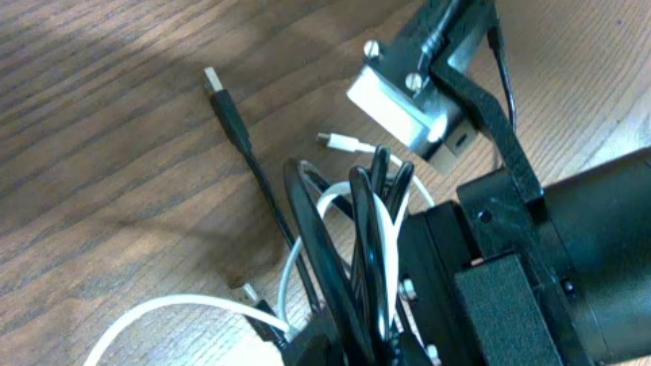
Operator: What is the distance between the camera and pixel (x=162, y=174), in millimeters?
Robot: Maybe 229 millimeters.
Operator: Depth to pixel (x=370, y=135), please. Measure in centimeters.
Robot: Roughly 27.0 centimeters.
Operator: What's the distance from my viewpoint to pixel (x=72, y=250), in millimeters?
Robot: It's about 210 millimeters away.
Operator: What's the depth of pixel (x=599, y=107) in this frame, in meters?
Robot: Somewhere near 0.344 meters.
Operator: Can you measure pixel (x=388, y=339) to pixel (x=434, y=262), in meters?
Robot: Just about 0.047 meters.
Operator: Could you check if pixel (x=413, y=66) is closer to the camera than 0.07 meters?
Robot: No
